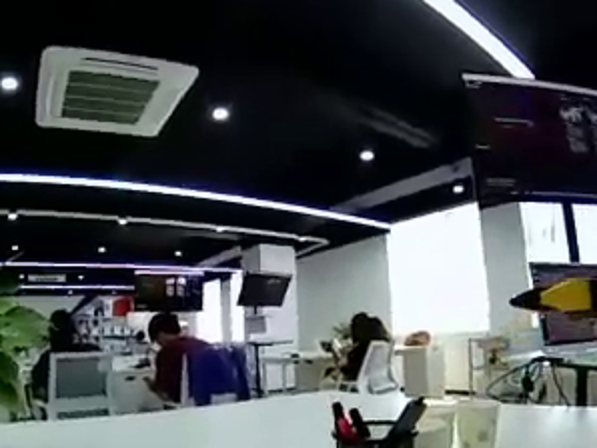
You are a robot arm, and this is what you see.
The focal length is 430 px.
Prompt: how far the point at [87, 433] from the point at [259, 439]
In feet, please.
Response: 1.3 ft

Prompt: The point at [259, 439] or the point at [245, 229]: which one is farther away from the camera?
Response: the point at [245, 229]

Prompt: How far does the camera sit from the point at [87, 433] (feet)?
Response: 2.5 ft

Prompt: From this vantage point, how far off is the point at [483, 285] (feet)?
Response: 15.5 ft

Prompt: Can you tell how far the point at [255, 209] is from the camera (feet)?
Response: 18.5 ft

Prompt: At what distance from the camera does the point at [61, 443] appear (feet)?
Response: 2.1 ft

Prompt: At what distance from the camera does the point at [449, 189] appear (feet)?
Response: 16.7 ft

